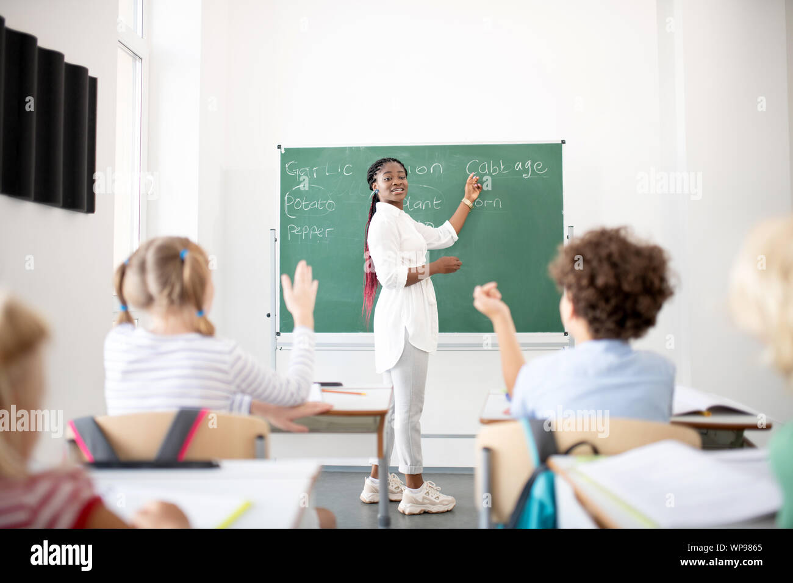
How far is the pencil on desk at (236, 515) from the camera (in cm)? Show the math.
Edges: (221, 529), (250, 502)
True size ≈ 6.8 cm
Size in pixels = √((250 - 221)² + (529 - 502)²) = 40 px
Focal length ≈ 570 px
Distance from the camera = focal length · true size / size in pixels = 570 · 6.8 / 40 = 96.9 cm
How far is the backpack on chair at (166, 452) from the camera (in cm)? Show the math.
Edges: (67, 424), (208, 413)
True size ≈ 31.8 cm
Size in pixels = √((208 - 67)² + (424 - 413)²) = 141 px
Distance from the camera = focal length · true size / size in pixels = 570 · 31.8 / 141 = 128.6 cm
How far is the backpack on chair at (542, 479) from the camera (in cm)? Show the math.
Edges: (546, 421), (528, 529)
True size ≈ 22.4 cm
Size in pixels = √((546 - 528)² + (529 - 421)²) = 109 px
Distance from the camera = focal length · true size / size in pixels = 570 · 22.4 / 109 = 117.1 cm
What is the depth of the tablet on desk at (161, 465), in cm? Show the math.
Edges: (85, 464), (220, 465)
True size ≈ 27.3 cm
Size in pixels = √((220 - 85)² + (465 - 464)²) = 135 px
Distance from the camera = focal length · true size / size in pixels = 570 · 27.3 / 135 = 115.3 cm
